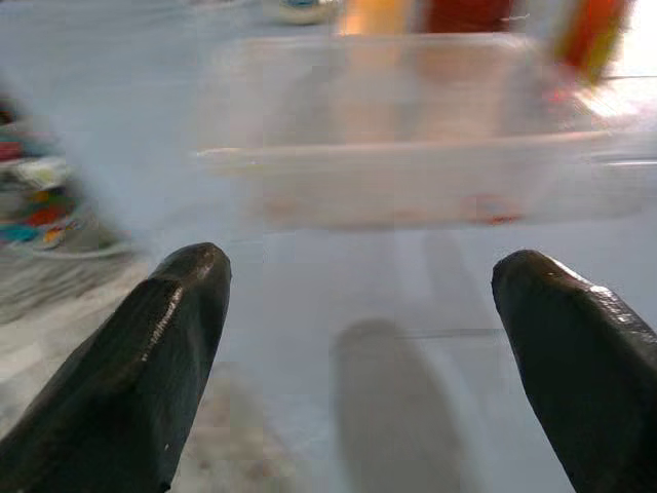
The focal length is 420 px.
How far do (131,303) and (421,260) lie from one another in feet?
0.39

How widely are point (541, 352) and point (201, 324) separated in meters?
0.07

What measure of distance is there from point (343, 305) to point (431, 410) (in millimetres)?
47

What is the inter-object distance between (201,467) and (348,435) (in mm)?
778

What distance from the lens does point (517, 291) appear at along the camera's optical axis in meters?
0.09

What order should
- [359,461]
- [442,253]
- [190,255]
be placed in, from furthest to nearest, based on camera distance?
[442,253]
[359,461]
[190,255]

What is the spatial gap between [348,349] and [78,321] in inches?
37.39

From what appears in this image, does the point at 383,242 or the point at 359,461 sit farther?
the point at 383,242

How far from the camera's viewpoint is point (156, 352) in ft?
0.21

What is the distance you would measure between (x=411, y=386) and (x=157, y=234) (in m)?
0.12

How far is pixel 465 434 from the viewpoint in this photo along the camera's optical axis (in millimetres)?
115

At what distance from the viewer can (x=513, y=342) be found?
0.09 metres

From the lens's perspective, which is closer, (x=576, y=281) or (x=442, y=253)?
(x=576, y=281)

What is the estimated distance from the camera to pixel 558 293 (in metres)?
0.08

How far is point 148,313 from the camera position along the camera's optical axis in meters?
0.07

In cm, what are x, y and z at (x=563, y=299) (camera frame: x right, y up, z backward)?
(4.3, -1.0, -7.6)

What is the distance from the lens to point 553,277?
0.265 ft

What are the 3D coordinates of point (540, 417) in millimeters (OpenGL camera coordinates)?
(43, -35, -83)

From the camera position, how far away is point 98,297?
925 millimetres

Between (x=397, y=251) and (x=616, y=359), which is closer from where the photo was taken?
(x=616, y=359)

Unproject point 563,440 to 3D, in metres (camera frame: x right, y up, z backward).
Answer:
(0.043, -0.036, -0.076)

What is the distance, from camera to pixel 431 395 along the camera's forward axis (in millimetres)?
125

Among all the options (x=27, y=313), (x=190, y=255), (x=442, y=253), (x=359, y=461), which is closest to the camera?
(x=190, y=255)
